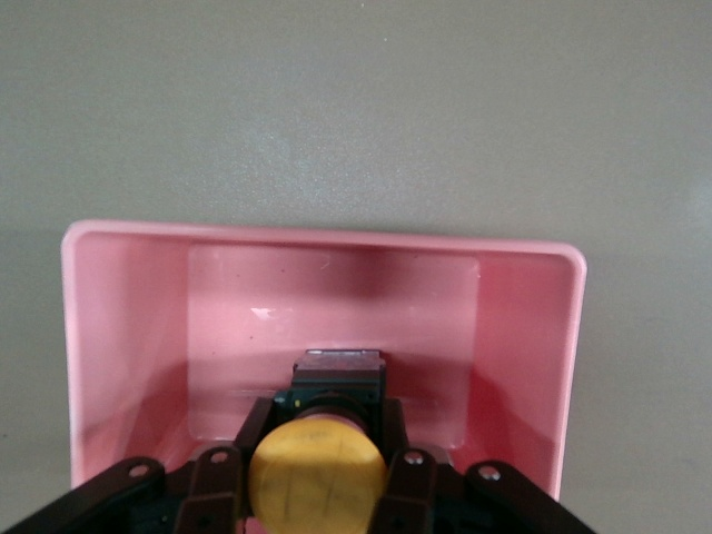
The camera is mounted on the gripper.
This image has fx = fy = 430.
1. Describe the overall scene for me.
A pink rectangular bin sits on a plain grey-beige surface, seen from above. Black gripper parts reach in from the bottom edge, with a round yellow object between them. No loose items are obvious on the visible part of the bin floor.
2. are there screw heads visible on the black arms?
Yes, there are screw heads visible on the black arms.
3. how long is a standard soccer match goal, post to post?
A full-size soccer goal is 7.32 m (8 yards) wide between the posts.
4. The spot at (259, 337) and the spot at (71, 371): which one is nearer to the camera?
spot at (71, 371)
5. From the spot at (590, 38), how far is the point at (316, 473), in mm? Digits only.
197
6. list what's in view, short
Rectangular bin, round disc-like object, black gripper parts, plain flat surface
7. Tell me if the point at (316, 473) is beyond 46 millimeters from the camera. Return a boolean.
true
